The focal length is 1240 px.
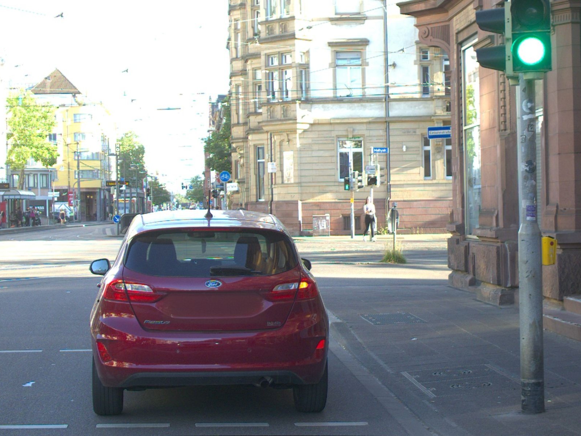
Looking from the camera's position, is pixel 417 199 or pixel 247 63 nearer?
pixel 417 199

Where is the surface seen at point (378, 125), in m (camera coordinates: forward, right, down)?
(58.90, 4.14, -4.34)

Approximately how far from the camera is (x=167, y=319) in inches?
320

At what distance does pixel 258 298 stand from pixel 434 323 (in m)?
7.06

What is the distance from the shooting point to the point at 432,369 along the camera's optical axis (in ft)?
37.7

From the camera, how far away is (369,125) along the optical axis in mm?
58911

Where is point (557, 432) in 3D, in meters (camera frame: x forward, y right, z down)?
(8.11, 1.73, 1.38)

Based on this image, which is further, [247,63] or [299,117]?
[247,63]

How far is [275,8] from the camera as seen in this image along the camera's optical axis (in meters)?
59.7

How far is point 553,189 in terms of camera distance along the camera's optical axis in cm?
1412

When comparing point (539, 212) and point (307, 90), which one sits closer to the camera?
point (539, 212)

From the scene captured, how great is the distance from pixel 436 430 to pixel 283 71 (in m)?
51.8

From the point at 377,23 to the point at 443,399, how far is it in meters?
50.2

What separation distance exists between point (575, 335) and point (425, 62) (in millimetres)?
47008

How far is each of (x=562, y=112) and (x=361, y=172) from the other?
45.4 m

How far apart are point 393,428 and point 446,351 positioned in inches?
158

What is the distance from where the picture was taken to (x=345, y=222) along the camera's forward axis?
5896cm

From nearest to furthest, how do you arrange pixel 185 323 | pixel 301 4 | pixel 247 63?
1. pixel 185 323
2. pixel 301 4
3. pixel 247 63

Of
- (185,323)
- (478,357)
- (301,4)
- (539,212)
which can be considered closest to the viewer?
(185,323)

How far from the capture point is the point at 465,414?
9.14 meters

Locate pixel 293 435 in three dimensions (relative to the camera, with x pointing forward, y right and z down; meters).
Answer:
(8.33, 0.02, 1.45)

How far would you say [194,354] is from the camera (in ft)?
26.5

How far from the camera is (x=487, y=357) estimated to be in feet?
38.9
